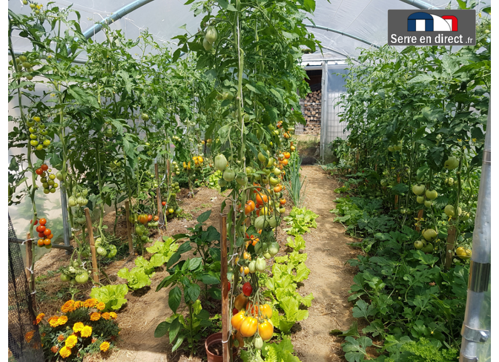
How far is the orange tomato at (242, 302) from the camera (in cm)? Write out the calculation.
Endpoints: (245, 295), (235, 308)
Physical span: about 8.1 cm
Span in pixels = sqrt((245 - 235)^2 + (308 - 295)^2) = 16 px
Focal length: about 300 px
Depth = focal length * physical span / span in pixels = 300 * 8.1 / 16 = 151.9 cm
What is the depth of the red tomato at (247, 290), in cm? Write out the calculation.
Endpoints: (247, 282), (247, 296)
Physical span: about 6.7 cm
Span in pixels = 296 - 282 = 14 px
Depth = focal length * physical span / span in pixels = 300 * 6.7 / 14 = 143.6 cm
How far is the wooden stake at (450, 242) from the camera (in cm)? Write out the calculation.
Endpoints: (451, 220), (447, 269)
Physical span: about 34.6 cm
Span in pixels = sqrt((451 - 447)^2 + (269 - 220)^2) = 49 px
Depth = focal length * physical span / span in pixels = 300 * 34.6 / 49 = 211.8 cm
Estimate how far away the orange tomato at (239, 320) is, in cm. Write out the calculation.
Endpoints: (243, 310), (234, 328)
Physical span: about 9.5 cm
Span in pixels = sqrt((243 - 234)^2 + (328 - 310)^2) = 20 px
Depth = focal length * physical span / span in pixels = 300 * 9.5 / 20 = 142.5 cm
